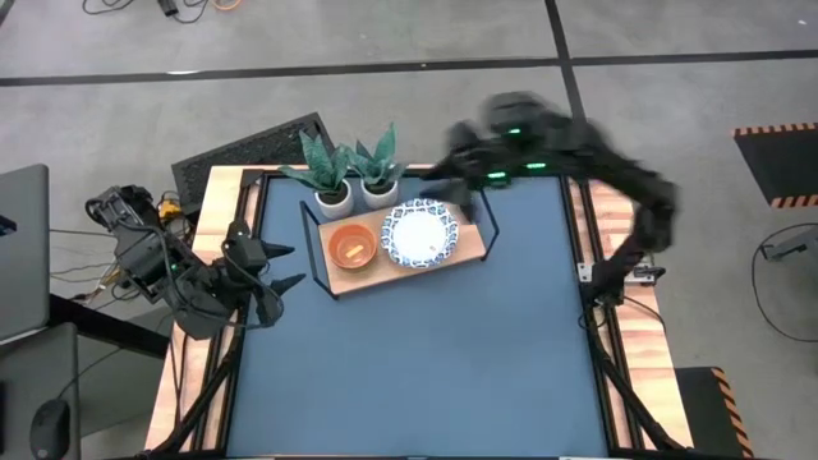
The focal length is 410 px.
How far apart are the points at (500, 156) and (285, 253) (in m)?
0.403
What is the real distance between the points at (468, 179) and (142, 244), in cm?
47.3
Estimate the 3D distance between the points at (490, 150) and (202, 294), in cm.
45.4
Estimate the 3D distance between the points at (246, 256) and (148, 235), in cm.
12.9
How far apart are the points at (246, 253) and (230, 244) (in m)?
0.043
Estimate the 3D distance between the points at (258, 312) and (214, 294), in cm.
9.8
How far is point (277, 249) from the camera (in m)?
0.703
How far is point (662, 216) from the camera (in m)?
0.632
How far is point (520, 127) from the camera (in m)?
0.537
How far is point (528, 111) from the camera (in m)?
0.527
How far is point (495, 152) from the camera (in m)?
0.611
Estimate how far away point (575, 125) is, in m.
0.561
